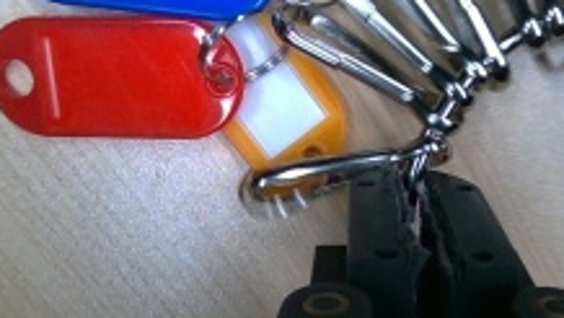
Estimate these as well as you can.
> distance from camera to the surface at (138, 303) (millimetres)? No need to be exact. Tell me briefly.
It's 125mm away.
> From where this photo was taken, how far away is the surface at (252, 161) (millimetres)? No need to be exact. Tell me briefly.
About 117mm from the camera.
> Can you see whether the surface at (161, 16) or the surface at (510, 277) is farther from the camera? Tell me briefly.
I'd go with the surface at (161, 16).
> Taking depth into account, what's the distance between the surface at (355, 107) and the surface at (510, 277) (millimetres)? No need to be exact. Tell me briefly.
I get 52mm.
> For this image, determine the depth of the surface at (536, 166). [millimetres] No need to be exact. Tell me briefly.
Roughly 115mm.
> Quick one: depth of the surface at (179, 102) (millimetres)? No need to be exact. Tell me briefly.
113mm or so.
